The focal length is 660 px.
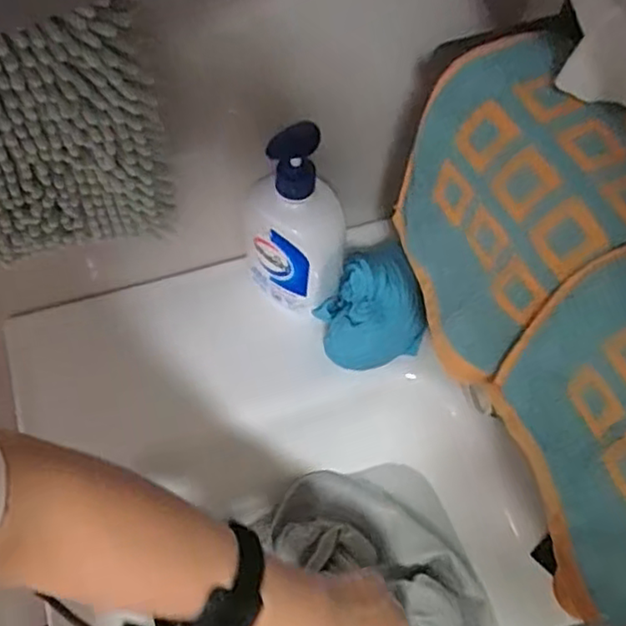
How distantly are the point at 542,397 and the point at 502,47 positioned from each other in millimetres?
218

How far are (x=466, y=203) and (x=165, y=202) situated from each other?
0.213 meters

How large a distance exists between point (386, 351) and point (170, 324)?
0.208 m

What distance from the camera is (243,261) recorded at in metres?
0.648

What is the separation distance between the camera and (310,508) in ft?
1.966

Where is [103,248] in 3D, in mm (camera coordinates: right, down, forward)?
(-180, -56, 570)

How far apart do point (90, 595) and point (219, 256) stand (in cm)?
35.8

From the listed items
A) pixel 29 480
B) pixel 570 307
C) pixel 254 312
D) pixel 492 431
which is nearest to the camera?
pixel 29 480

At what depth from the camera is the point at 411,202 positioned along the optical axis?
47.5 centimetres

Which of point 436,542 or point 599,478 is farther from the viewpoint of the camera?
point 436,542

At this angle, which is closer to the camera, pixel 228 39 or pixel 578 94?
pixel 578 94

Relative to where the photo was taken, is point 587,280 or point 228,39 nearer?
point 587,280

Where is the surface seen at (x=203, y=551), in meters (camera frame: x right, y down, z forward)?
(-0.062, 0.134, 0.373)

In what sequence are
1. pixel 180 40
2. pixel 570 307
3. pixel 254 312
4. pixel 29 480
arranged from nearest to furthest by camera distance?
pixel 29 480 < pixel 570 307 < pixel 180 40 < pixel 254 312

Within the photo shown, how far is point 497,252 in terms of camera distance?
1.308 feet

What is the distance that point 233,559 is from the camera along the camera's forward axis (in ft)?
1.260

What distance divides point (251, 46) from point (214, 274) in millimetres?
227

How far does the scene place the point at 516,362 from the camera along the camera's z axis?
40.3 cm

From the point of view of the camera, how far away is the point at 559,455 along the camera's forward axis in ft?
1.247

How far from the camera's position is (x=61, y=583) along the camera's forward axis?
0.334 metres

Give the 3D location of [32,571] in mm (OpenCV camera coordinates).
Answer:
(-135, 125, 321)

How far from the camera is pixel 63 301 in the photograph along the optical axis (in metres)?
0.615

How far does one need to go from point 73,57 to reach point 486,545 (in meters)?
0.473
